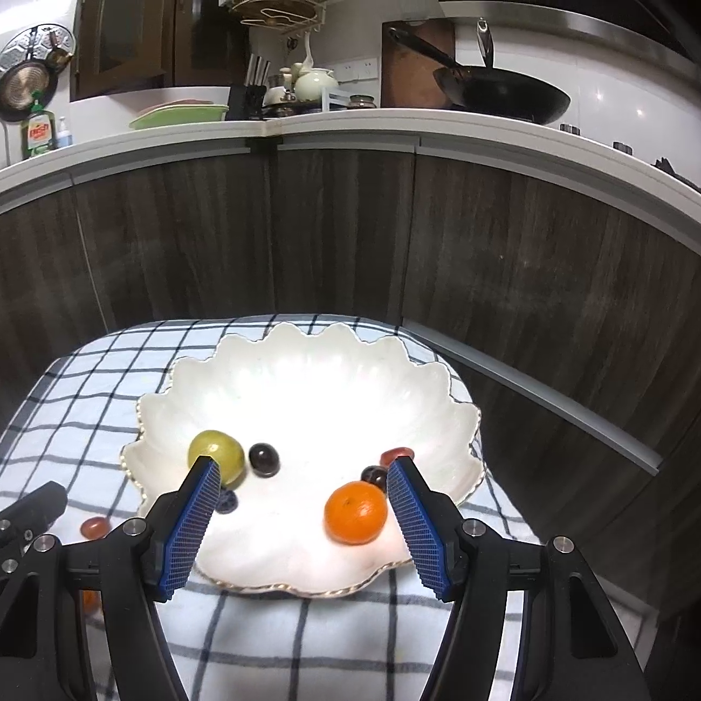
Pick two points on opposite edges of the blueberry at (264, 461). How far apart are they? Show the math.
Actual span ≈ 3.0 cm
Edge pixels: (261, 442), (267, 477)
Apparent span = √((267 - 261)² + (477 - 442)²) = 36 px
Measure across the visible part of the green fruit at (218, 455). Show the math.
Actual span ≈ 4.7 cm
Edge pixels: (190, 443), (244, 467)
Apparent span = √((244 - 190)² + (467 - 443)²) = 59 px
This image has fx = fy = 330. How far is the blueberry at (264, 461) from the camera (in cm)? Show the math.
Distance = focal length · actual span / apparent span = 330 · 3.0 / 36 = 27.5 cm
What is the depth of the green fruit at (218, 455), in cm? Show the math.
Distance = focal length · actual span / apparent span = 330 · 4.7 / 59 = 26.3 cm
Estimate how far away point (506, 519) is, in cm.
22.4
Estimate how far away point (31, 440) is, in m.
0.295
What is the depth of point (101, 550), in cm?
6.2
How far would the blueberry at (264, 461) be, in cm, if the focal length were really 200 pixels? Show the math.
Distance = focal length · actual span / apparent span = 200 · 3.0 / 36 = 16.7 cm
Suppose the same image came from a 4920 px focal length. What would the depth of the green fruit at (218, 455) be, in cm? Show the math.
Distance = focal length · actual span / apparent span = 4920 · 4.7 / 59 = 391.9 cm
